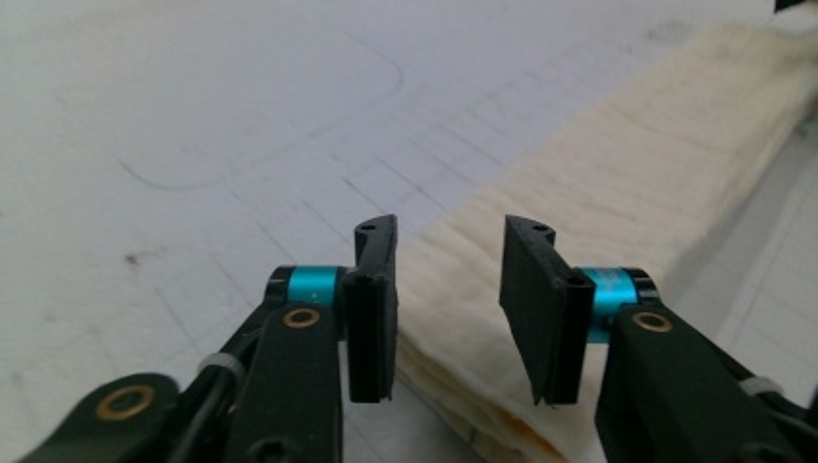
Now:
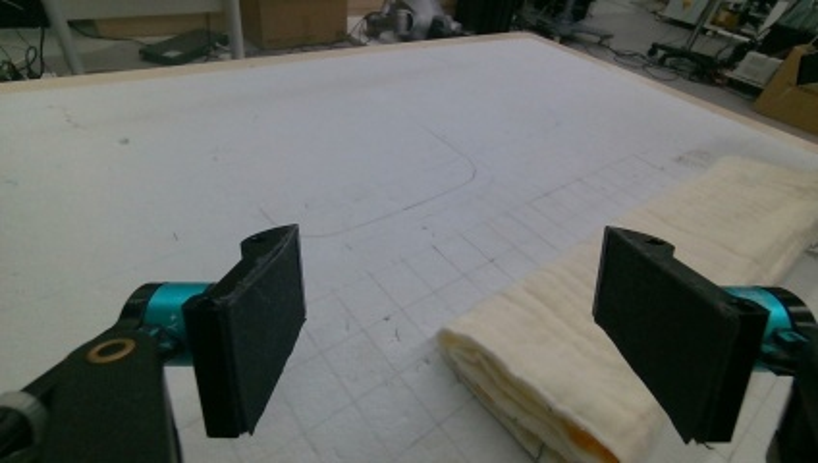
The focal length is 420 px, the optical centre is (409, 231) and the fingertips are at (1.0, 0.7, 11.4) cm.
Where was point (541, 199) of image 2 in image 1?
[483, 103]
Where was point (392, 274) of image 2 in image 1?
[291, 224]
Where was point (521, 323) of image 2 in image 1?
[444, 274]
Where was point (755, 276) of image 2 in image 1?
[736, 174]
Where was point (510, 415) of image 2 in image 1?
[431, 396]
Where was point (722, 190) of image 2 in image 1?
[698, 70]
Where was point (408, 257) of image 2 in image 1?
[312, 198]
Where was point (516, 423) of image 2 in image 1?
[440, 404]
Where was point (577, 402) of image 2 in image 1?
[510, 382]
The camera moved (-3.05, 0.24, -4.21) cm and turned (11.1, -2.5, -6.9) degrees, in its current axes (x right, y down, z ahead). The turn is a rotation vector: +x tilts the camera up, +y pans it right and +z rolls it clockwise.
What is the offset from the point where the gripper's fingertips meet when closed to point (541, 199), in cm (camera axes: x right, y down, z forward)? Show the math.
In image 1: (483, 103)
Lens distortion: small
Corrected for the turn = (483, 103) rotated by (-11.1, 2.5, 6.9) degrees = (509, 198)
Shift in x = 509 - 541 = -32 px
Pixels from centre = 509 - 409 = 100 px
Depth = (focal length * move right - pixels from centre * move ahead) / shift = (420 * (-3.05) - 100 * (-4.21)) / (-32) = (-1281 - (-421)) / (-32) = -860 / (-32) = 26.9 cm
Right of the camera = (x - centre x) * depth / focal length = (541 - 409) * 26.9 / 420 = 8.5 cm
Down from the camera = (y - centre y) * depth / focal length = (199 - 231) * 26.9 / 420 = -2.0 cm
Offset = (right, down, depth) - fingertips = (8.5, -2.0, 26.9) - (1.0, 0.7, 11.4) = (7.5, -2.7, 15.5) cm
Between the fingers? no
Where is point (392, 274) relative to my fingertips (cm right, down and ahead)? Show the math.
In image 1: (291, 224)
Lens distortion: small
Corrected for the turn = (291, 224) rotated by (-11.1, 2.5, 6.9) degrees = (306, 292)
Shift in x = 306 - 392 = -86 px
Pixels from centre = 306 - 409 = -103 px
Depth = (focal length * move right - pixels from centre * move ahead) / shift = (420 * (-3.05) - (-103) * (-4.21)) / (-86) = (-1281 - 433.63) / (-86) = -1714.63 / (-86) = 19.9 cm
Right of the camera = (x - centre x) * depth / focal length = (392 - 409) * 19.9 / 420 = -0.8 cm
Down from the camera = (y - centre y) * depth / focal length = (274 - 231) * 19.9 / 420 = 2.0 cm
Offset = (right, down, depth) - fingertips = (-0.8, 2.0, 19.9) - (1.0, 0.7, 11.4) = (-1.8, 1.3, 8.5) cm
Between the fingers? no
